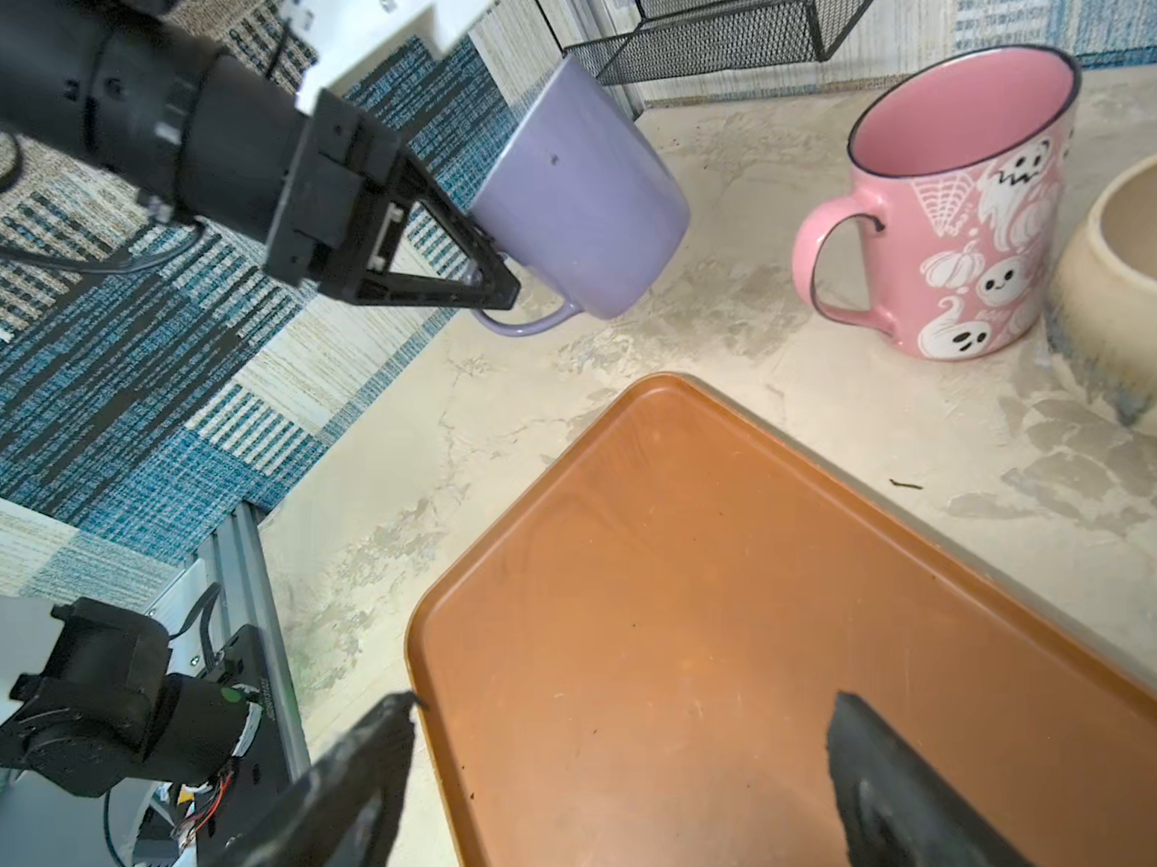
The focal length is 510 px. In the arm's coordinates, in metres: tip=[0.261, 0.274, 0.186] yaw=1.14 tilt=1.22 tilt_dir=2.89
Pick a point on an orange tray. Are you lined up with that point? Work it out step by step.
Orange tray: pixel (687, 581)
Where the gripper would land if lowered straight down: (797, 821)
Gap right in the picture: about -0.037 m
Gap up in the picture: about 0.109 m
Picture right, in the arm's axes = (cos(yaw), sin(yaw)) = (cos(1.14), sin(1.14)) = (0.418, 0.909)
Picture up, in the arm's axes = (-sin(yaw), cos(yaw)) = (-0.909, 0.418)
Move = gap right * picture right + gap up * picture up = -0.037 * (0.418, 0.909) + 0.109 * (-0.909, 0.418) = (-0.115, 0.012) m
Target = tip + move = (0.261, 0.274) + (-0.115, 0.012) = (0.146, 0.286) m
Length of the move = sqrt((-0.115)^2 + 0.012^2) = 0.116 m
Lined up (within 0.02 m)? 0.116 >= 0.02, so no
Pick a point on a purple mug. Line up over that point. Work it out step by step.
Purple mug: pixel (579, 203)
Where the gripper would land if lowered straight down: (797, 821)
Gap right in the picture: about -0.014 m
Gap up in the picture: about 0.201 m
Picture right, in the arm's axes = (cos(yaw), sin(yaw)) = (cos(1.14), sin(1.14)) = (0.418, 0.909)
Picture up, in the arm's axes = (-sin(yaw), cos(yaw)) = (-0.909, 0.418)
Move = gap right * picture right + gap up * picture up = -0.014 * (0.418, 0.909) + 0.201 * (-0.909, 0.418) = (-0.189, 0.071) m
Target = tip + move = (0.261, 0.274) + (-0.189, 0.071) = (0.072, 0.345) m
Length of the move = sqrt((-0.189)^2 + 0.071^2) = 0.202 m
Lined up already (within 0.02 m)? 0.202 >= 0.02, so no
